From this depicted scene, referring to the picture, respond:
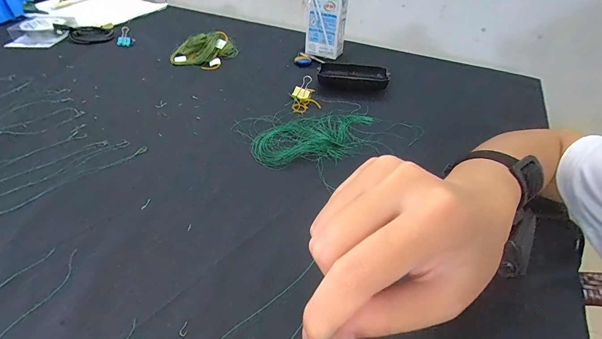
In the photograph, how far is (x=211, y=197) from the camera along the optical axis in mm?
320

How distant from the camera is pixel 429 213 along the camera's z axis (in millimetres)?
112

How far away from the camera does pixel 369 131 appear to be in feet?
1.34

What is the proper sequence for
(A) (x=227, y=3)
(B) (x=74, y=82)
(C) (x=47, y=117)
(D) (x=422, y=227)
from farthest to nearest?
(A) (x=227, y=3)
(B) (x=74, y=82)
(C) (x=47, y=117)
(D) (x=422, y=227)

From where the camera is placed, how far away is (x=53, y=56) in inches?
21.67

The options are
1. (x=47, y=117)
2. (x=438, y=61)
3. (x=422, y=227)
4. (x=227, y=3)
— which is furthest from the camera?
(x=227, y=3)

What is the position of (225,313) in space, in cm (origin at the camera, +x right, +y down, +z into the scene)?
(-5.8, 11.2, 23.6)

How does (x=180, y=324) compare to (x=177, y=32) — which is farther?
(x=177, y=32)

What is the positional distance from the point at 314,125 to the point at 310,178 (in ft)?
0.29

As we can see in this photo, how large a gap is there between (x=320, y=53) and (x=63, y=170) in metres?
0.43

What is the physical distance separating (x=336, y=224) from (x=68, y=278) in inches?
9.69

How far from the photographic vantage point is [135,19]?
2.281ft

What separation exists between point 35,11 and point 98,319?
81.8cm

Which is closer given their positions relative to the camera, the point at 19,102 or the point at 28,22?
the point at 19,102

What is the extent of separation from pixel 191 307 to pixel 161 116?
28.4cm

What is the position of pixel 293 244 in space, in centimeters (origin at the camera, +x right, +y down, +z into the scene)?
(-0.7, 6.9, 28.3)

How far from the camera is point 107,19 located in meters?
0.68

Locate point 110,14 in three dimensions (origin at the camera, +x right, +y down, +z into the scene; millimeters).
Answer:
(-435, -354, 698)

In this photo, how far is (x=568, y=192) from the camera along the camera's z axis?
0.876 feet

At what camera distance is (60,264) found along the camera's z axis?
0.847 ft

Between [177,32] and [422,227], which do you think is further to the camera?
[177,32]

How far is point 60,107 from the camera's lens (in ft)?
1.41

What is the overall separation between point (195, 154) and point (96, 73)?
11.46 inches
